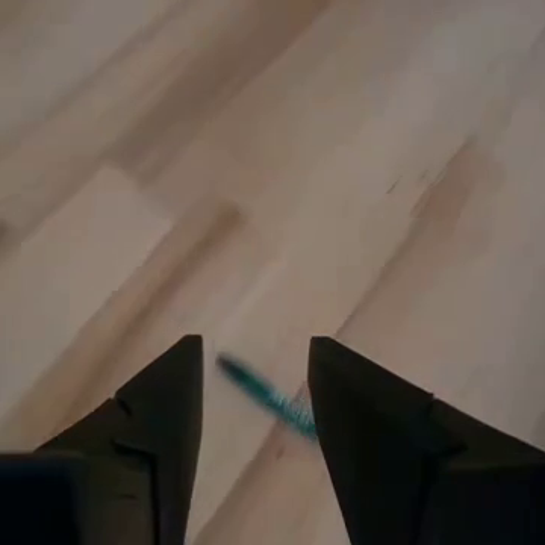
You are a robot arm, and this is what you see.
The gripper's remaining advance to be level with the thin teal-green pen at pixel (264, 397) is 0.09 meters.
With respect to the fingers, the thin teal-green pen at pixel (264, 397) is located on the right.
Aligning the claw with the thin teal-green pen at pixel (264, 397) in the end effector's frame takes 0.01 meters right and 0.07 meters down.
